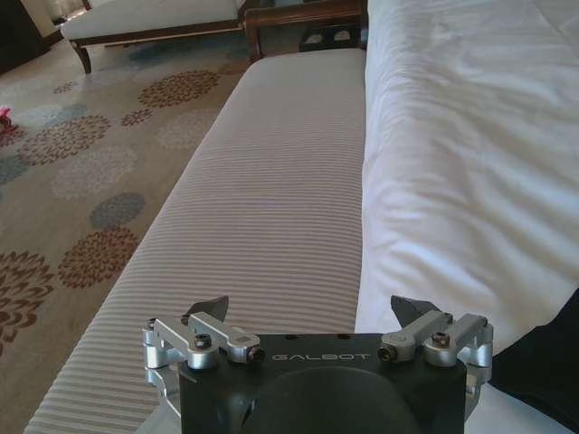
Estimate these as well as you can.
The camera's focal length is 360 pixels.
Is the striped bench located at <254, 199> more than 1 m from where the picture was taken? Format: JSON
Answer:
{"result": false}
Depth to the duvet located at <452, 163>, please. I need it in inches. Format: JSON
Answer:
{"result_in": 18.3}
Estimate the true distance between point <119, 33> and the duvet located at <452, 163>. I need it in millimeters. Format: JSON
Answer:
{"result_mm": 3054}
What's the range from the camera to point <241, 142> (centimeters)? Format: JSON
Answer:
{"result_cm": 92.4}
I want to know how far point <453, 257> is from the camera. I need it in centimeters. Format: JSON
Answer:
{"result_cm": 35.8}
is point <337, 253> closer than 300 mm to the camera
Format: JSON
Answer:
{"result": false}
